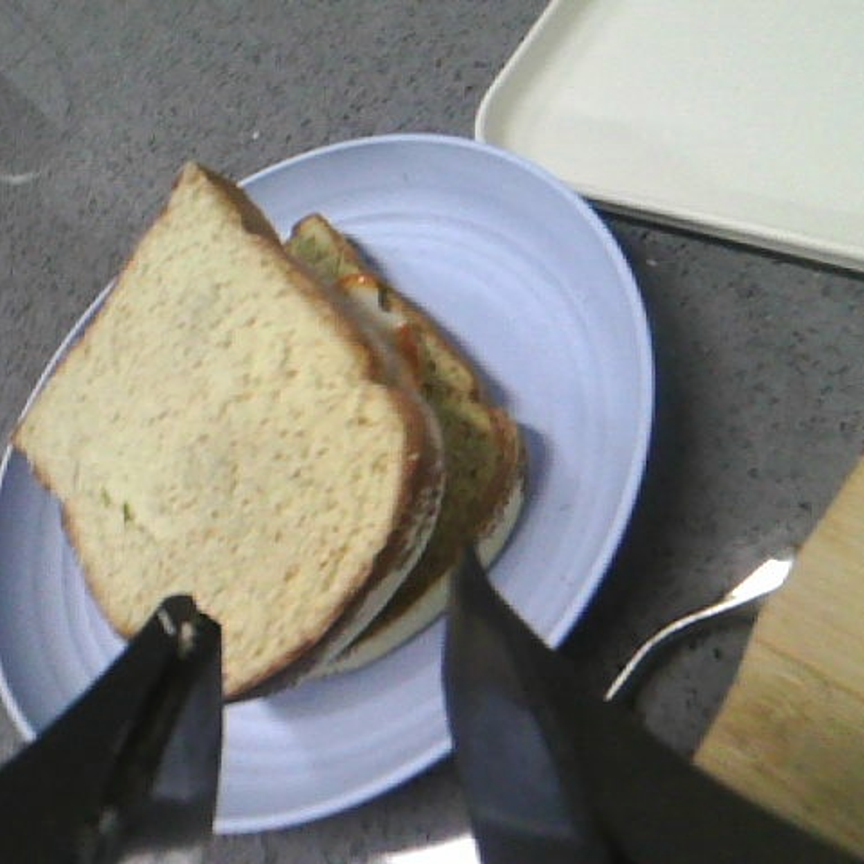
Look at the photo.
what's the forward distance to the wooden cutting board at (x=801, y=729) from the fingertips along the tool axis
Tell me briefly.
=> The wooden cutting board at (x=801, y=729): 44 mm.
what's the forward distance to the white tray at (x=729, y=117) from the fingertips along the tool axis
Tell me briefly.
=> The white tray at (x=729, y=117): 178 mm.
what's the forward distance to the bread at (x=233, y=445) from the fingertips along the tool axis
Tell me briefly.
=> The bread at (x=233, y=445): 121 mm.
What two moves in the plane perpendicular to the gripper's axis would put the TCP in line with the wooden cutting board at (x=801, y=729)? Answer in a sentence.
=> It's 92 mm right and 48 mm down in the gripper's frame.
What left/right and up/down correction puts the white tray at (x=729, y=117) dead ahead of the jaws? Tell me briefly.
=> 119 mm right and 59 mm up, roughly.
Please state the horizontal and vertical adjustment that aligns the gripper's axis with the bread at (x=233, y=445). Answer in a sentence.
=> To line the gripper up with the bread at (x=233, y=445) in its own frame, it should move 24 mm left and 21 mm down.
